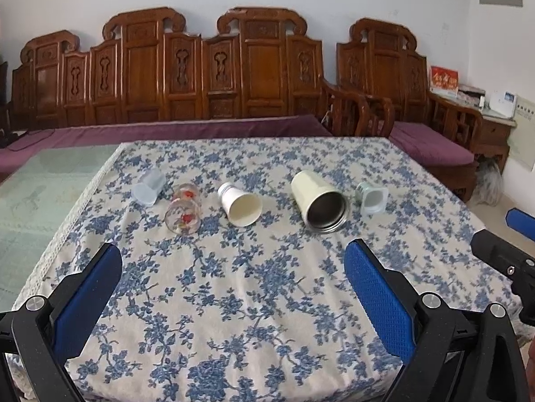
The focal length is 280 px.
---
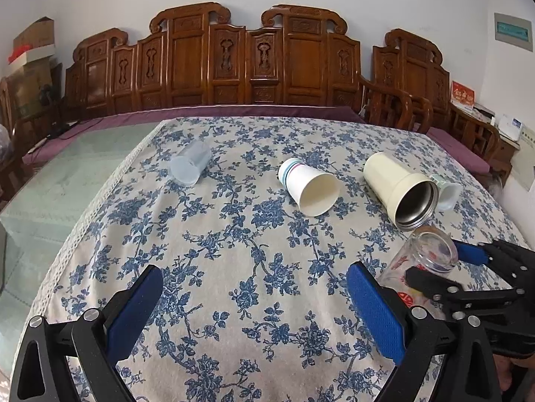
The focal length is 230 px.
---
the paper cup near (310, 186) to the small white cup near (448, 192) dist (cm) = 29.8
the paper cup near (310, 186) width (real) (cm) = 5.9
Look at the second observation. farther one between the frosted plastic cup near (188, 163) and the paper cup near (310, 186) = frosted plastic cup
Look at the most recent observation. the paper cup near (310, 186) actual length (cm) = 9.9
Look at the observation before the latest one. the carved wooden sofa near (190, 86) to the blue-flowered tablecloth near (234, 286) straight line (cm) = 131.9
